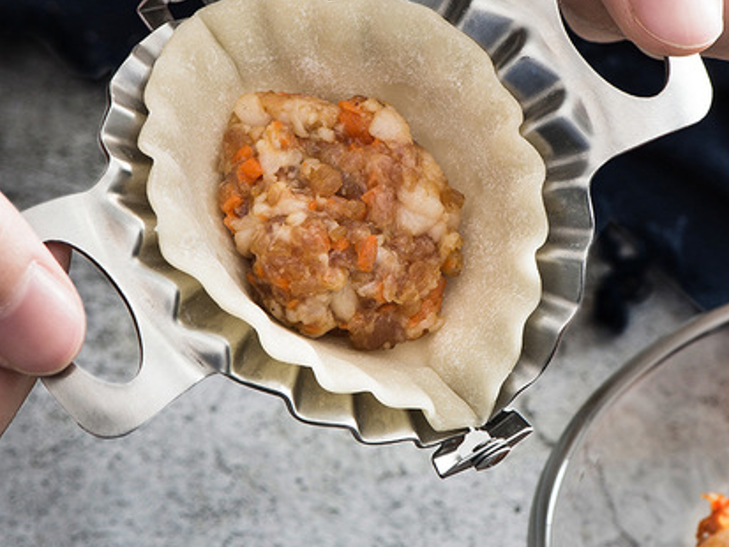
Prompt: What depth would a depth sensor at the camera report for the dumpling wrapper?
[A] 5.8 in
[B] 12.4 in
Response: B

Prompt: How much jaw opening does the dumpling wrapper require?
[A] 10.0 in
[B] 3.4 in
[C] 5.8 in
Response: B

